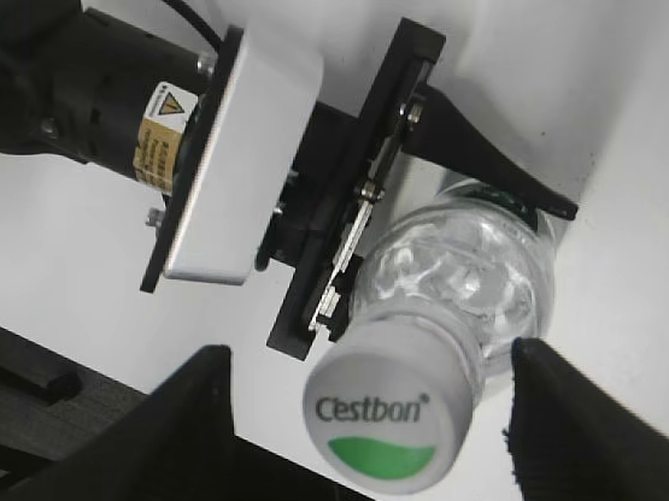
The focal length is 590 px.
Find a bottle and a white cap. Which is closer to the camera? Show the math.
Bottle: at (456, 282), depth ~ 14.7 cm
White cap: at (387, 402), depth ~ 10.7 cm
Comparison: 10.7 < 14.7
Closer to the camera: white cap
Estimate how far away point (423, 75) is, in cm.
21.6
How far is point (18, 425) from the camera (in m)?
1.515
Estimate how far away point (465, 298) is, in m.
0.147
